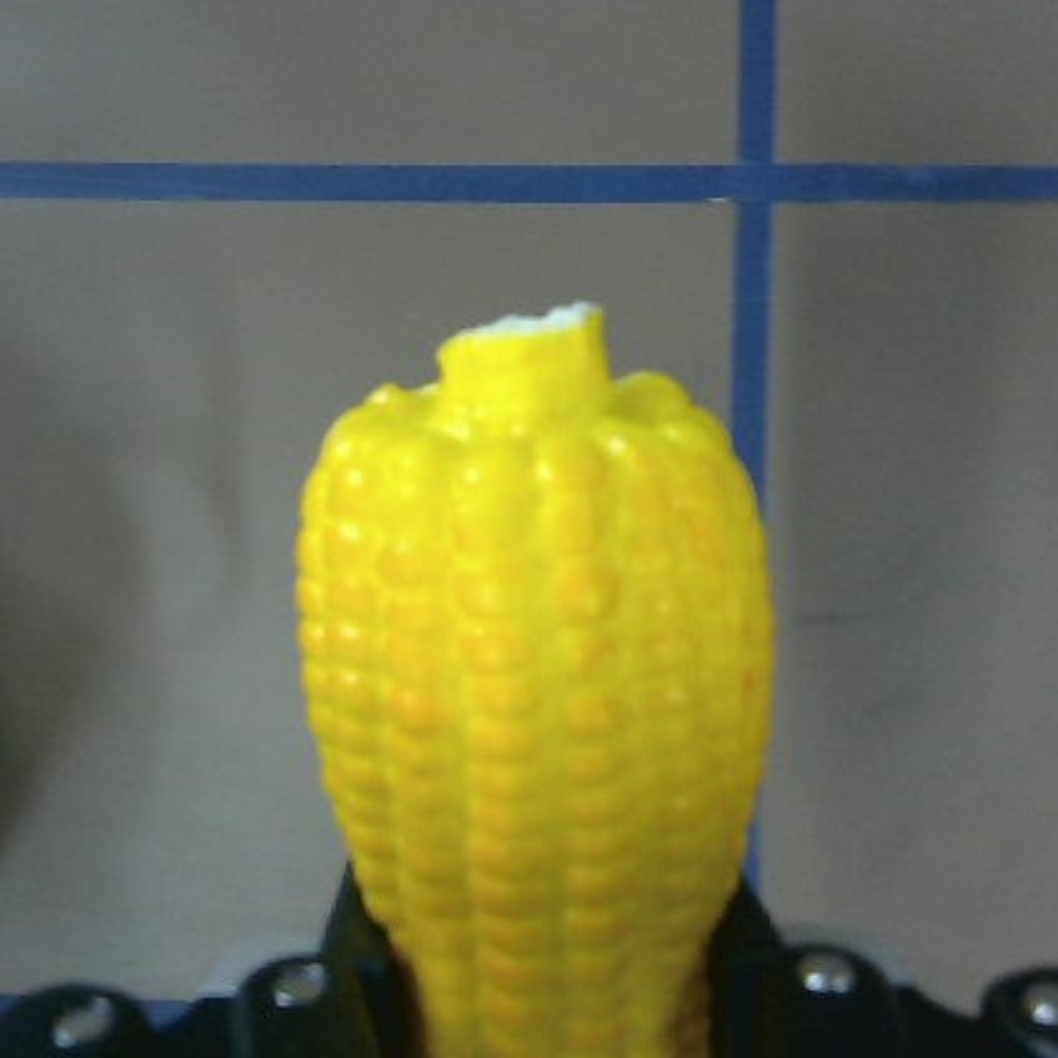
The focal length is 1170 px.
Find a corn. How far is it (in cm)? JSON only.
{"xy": [532, 595], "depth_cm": 10.9}
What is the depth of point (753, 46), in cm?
31.6
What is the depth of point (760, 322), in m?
0.319
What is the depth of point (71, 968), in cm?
35.7
